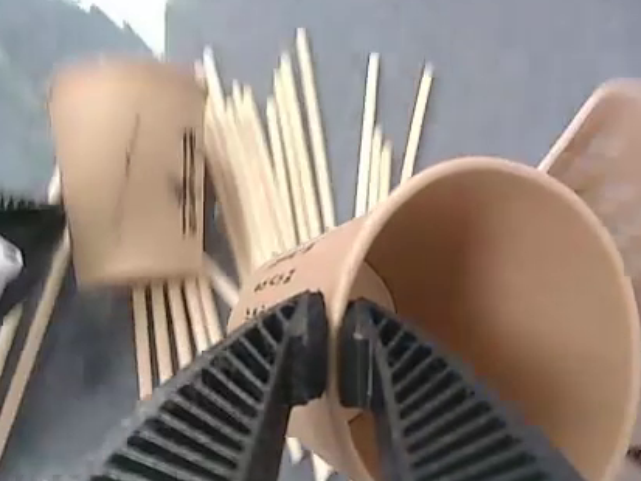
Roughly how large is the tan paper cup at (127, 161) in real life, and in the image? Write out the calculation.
Physical size ≈ 9.3 cm
Opposite edges: (127, 61), (127, 281)
Apparent size = 281 - 61 = 220 px
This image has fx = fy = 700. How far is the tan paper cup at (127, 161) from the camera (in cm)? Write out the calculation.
Depth = focal length · physical size / apparent size = 700 · 9.3 / 220 = 29.6 cm
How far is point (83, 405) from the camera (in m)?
0.323
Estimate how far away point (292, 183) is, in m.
0.367
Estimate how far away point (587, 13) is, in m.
0.435
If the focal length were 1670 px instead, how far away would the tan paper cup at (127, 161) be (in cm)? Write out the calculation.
Depth = focal length · physical size / apparent size = 1670 · 9.3 / 220 = 70.6 cm
